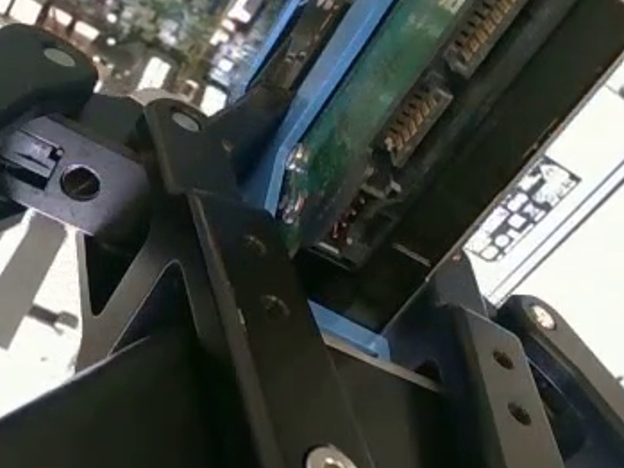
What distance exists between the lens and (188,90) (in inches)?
18.12

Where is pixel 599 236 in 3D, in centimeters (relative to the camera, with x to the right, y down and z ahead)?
(23.1, 0.1, 57.9)

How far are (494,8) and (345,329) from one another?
0.06 meters

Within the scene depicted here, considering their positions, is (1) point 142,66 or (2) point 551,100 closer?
(2) point 551,100

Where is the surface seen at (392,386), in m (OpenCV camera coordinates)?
(0.011, 0.020, 0.097)

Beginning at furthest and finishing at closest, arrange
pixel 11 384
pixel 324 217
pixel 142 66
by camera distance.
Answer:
pixel 11 384 → pixel 142 66 → pixel 324 217

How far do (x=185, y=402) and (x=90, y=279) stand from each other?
0.130 feet

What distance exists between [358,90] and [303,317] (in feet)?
0.17

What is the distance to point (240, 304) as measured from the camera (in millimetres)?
82

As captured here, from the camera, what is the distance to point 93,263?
0.364ft

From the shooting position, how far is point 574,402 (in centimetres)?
11.4

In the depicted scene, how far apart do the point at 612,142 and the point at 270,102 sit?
24.0 centimetres

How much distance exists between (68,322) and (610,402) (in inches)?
22.36

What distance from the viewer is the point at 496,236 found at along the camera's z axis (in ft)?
1.18

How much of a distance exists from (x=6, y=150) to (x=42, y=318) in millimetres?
546

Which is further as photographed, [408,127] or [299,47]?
[299,47]

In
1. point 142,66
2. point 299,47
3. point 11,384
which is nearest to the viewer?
point 299,47

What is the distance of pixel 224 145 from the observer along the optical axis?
0.13 m

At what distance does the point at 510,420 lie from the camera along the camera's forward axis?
0.298ft

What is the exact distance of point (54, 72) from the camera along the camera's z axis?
0.343 feet

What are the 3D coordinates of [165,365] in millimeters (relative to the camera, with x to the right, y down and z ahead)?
(-16, 14, 79)

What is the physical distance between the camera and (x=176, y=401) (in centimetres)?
7.6
